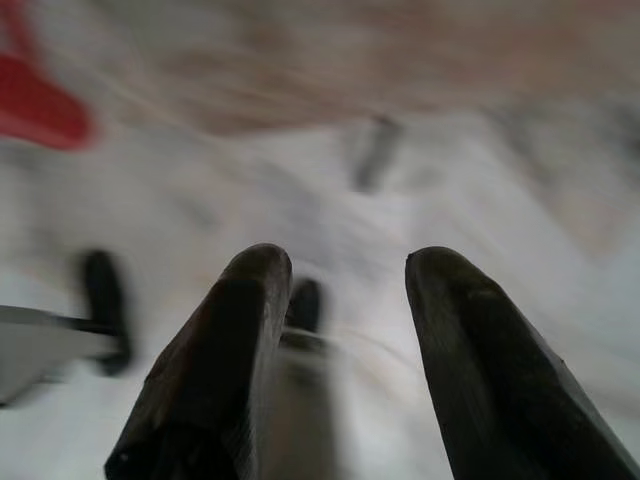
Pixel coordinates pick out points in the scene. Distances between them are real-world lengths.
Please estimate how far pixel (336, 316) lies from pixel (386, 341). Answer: approximately 88 millimetres
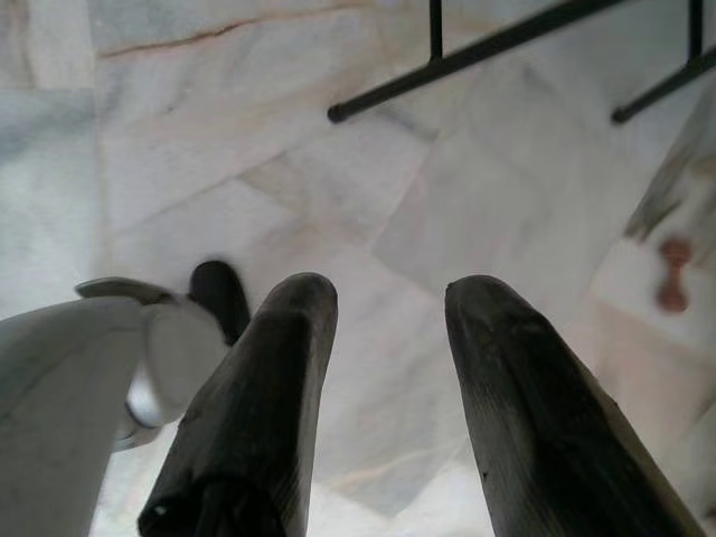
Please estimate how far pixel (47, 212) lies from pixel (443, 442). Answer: approximately 646 millimetres
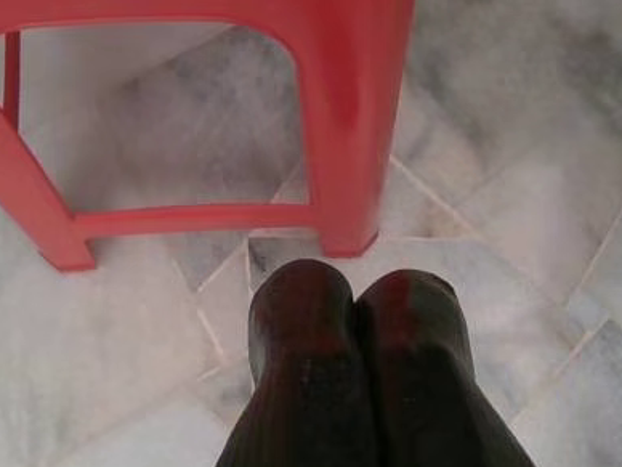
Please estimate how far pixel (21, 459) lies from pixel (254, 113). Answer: approximately 421 millimetres
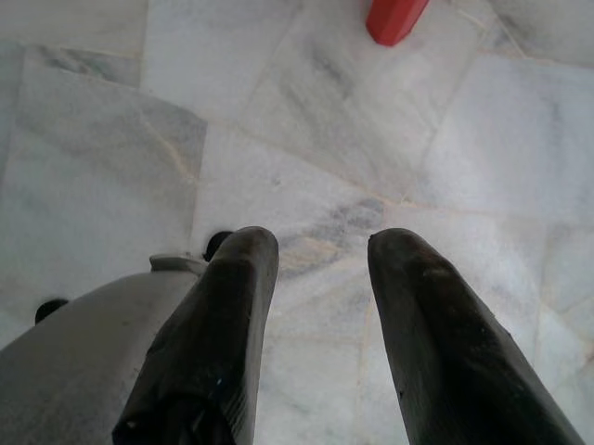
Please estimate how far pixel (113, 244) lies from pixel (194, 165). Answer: approximately 191 millimetres
